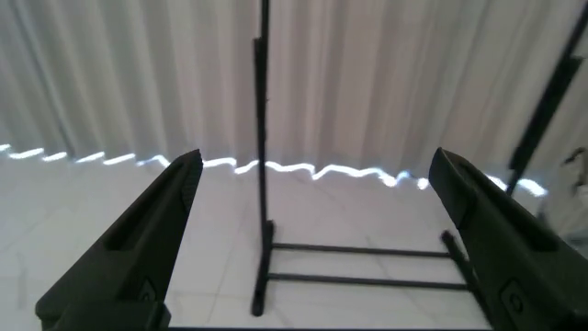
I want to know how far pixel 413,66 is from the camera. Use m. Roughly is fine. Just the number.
1.33
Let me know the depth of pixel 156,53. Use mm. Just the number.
1374
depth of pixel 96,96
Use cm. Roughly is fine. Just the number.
148
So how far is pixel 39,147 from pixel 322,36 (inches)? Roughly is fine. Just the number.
64
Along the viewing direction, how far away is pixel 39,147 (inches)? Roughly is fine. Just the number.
64
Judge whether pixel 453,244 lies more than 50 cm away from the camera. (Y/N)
Y.
